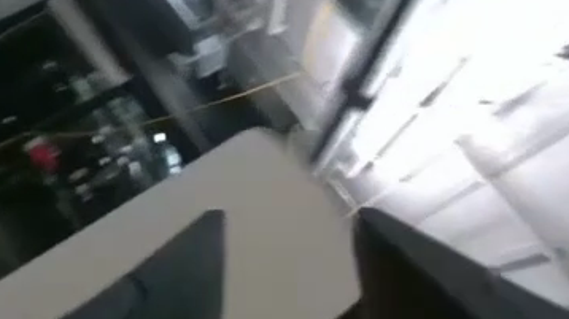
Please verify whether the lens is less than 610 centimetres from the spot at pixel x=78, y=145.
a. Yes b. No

a.

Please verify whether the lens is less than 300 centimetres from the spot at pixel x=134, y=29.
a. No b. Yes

a.

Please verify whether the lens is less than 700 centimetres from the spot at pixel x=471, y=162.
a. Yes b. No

a.

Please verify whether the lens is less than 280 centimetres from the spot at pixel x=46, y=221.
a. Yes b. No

b.

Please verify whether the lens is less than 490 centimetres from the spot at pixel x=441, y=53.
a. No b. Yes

b.

